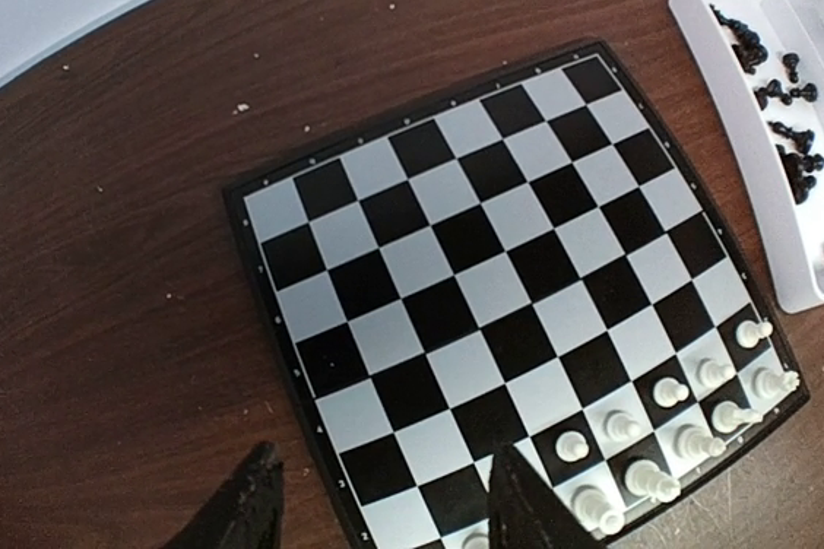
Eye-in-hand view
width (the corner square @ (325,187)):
1 inch
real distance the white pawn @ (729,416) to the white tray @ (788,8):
13 inches
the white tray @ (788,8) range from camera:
11 inches
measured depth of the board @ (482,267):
10 inches
